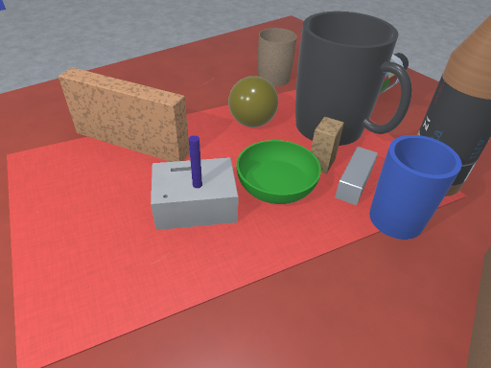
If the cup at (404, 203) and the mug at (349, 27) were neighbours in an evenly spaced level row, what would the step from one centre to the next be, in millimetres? ~158 mm
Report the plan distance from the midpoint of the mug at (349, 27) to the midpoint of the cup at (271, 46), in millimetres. ~134 mm
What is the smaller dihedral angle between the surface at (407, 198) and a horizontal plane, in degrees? ~88°
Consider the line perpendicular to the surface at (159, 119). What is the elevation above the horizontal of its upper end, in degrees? ~0°
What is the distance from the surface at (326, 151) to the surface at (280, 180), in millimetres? ~55 mm
